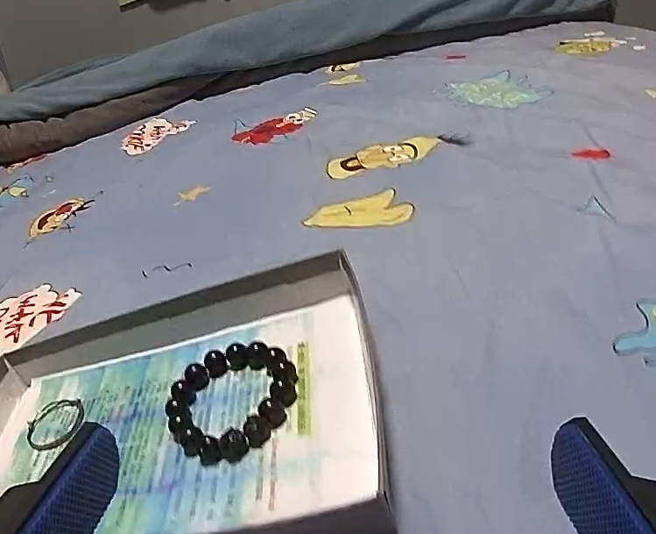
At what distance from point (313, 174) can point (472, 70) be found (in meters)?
0.396

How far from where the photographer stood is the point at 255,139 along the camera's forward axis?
0.776m

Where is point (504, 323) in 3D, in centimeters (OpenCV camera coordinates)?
(10.3, 3.2, 30.1)

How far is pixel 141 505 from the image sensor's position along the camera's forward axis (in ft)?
0.841

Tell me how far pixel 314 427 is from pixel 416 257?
163mm

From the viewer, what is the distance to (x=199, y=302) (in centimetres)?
36.1

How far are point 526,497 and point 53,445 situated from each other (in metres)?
0.292

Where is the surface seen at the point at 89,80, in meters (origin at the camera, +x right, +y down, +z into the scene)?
(-0.574, -0.453, 1.158)

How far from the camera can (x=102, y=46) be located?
212.3 cm

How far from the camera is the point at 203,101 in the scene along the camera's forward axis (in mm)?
1139

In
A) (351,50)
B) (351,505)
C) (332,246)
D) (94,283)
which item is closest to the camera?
(351,505)

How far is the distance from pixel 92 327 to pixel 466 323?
26.2 centimetres

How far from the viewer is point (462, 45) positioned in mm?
1011

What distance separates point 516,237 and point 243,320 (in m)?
0.203

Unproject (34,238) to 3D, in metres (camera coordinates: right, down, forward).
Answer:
(-0.416, -0.042, 0.684)

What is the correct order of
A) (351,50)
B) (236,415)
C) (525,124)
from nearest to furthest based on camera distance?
(236,415), (525,124), (351,50)

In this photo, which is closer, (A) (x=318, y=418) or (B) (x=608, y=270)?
(A) (x=318, y=418)

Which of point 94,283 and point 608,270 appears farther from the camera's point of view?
point 94,283

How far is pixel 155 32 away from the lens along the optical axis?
2110mm

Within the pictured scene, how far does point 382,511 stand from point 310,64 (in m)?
1.071

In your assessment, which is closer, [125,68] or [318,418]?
[318,418]

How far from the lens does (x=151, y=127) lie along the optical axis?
3.247 feet

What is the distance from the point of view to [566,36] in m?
0.909
